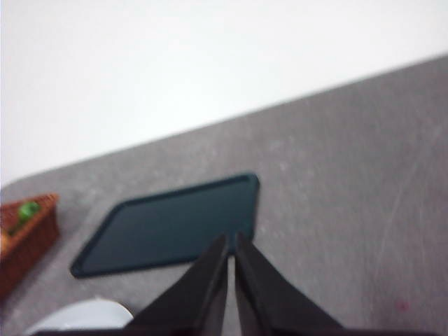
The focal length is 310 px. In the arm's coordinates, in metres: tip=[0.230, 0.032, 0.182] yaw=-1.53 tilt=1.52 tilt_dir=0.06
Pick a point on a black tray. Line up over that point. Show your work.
Black tray: pixel (169, 224)
Going straight down, the gripper lands: below the picture
Gap right in the picture ≈ -0.150 m
Gap up in the picture ≈ 0.281 m
Picture right, in the arm's axes = (cos(yaw), sin(yaw)) = (cos(-1.53), sin(-1.53)) = (0.041, -0.999)
Picture up, in the arm's axes = (-sin(yaw), cos(yaw)) = (0.999, 0.041)
Move = gap right · picture right + gap up · picture up = -0.150 · (0.041, -0.999) + 0.281 · (0.999, 0.041) = (0.275, 0.161) m
Goal = tip + move = (0.230, 0.032) + (0.275, 0.161) = (0.505, 0.193) m
Length of the move = √(0.275² + 0.161²) = 0.319 m
Lined up to begin with (within 0.02 m)? 0.319 ≥ 0.02, so no
